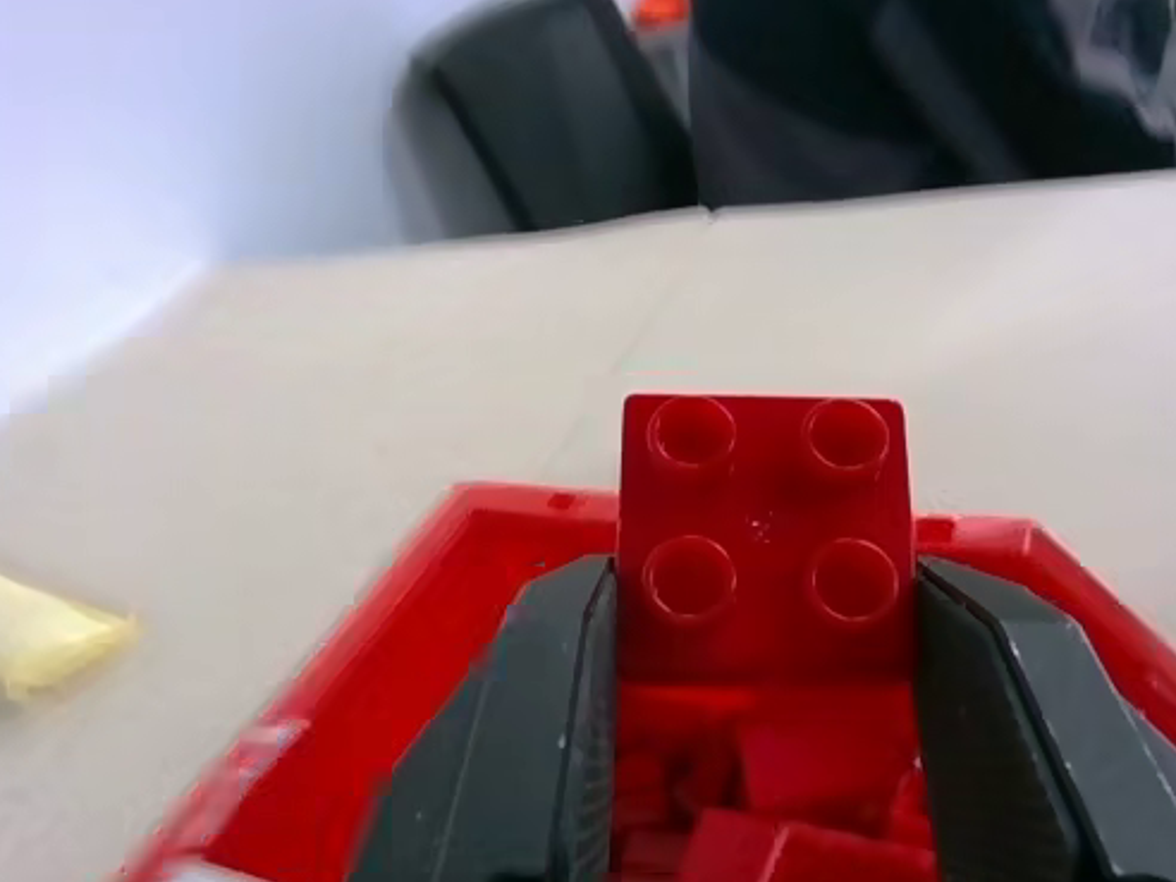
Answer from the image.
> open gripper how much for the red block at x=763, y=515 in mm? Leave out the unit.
31
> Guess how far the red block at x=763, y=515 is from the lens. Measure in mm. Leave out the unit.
100
